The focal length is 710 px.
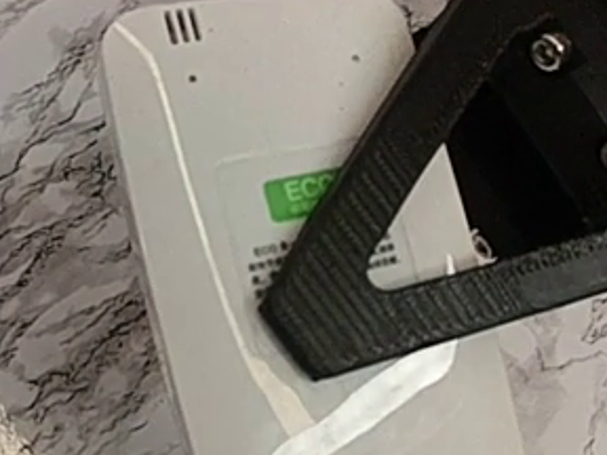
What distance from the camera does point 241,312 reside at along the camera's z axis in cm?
10.4

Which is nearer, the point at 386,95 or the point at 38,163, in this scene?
the point at 386,95

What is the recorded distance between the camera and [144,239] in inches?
4.06

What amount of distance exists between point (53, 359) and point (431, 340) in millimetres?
198

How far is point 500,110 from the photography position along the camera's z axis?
128 mm

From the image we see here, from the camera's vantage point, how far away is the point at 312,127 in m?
0.11

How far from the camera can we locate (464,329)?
0.345 feet

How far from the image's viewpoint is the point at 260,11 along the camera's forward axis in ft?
0.38

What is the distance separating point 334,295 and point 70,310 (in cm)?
19.9

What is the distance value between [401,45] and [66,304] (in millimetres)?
200

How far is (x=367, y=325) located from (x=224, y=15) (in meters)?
0.06

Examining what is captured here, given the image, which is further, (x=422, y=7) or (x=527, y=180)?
(x=422, y=7)

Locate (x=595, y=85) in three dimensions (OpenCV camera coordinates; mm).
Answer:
(47, -24, 109)

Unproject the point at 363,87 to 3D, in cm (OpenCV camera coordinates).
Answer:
(1.0, -2.3, 11.7)

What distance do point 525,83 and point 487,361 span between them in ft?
0.16

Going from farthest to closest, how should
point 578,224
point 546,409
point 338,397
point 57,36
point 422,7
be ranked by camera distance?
point 422,7 > point 57,36 > point 546,409 > point 578,224 > point 338,397

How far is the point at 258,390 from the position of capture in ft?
0.34

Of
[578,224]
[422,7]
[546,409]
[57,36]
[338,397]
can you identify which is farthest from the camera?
[422,7]

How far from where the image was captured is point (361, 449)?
10.4 centimetres

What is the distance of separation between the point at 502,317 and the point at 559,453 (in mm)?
212

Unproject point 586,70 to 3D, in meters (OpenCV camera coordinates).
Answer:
(0.046, -0.027, 0.109)

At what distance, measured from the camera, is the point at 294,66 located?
115 millimetres

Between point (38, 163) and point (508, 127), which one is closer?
point (508, 127)
